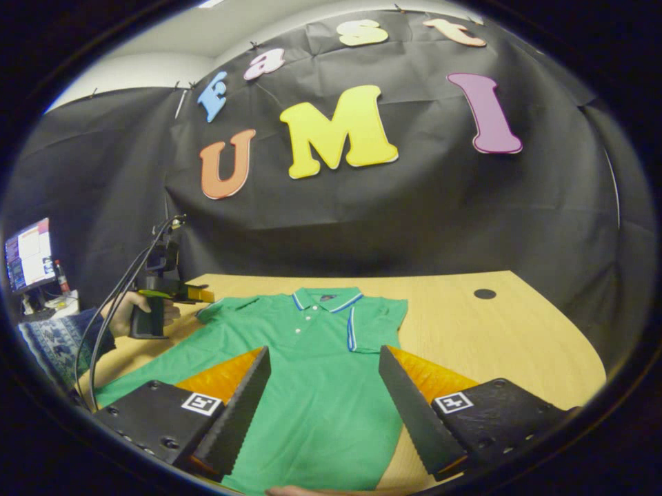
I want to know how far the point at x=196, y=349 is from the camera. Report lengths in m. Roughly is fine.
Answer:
0.32 m.
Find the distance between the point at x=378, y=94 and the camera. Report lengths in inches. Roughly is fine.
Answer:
20 in.
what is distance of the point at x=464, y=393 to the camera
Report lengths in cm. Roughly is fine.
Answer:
6 cm.
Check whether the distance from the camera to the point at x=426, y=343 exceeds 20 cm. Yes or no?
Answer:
Yes.
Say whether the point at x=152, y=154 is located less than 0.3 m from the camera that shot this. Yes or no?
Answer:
No.
